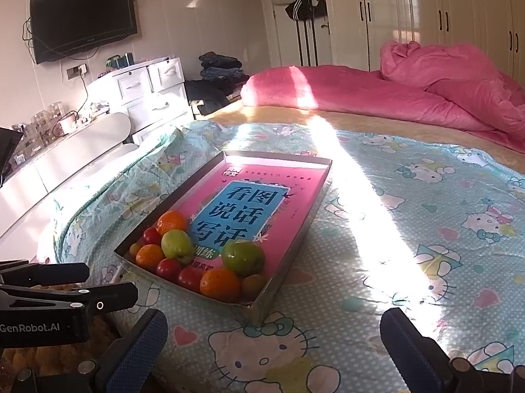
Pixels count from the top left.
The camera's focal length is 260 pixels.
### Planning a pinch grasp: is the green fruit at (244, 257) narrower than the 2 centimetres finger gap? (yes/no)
No.

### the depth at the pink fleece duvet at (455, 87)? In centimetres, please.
59.3 centimetres.

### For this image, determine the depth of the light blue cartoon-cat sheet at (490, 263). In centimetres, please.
25.3 centimetres.

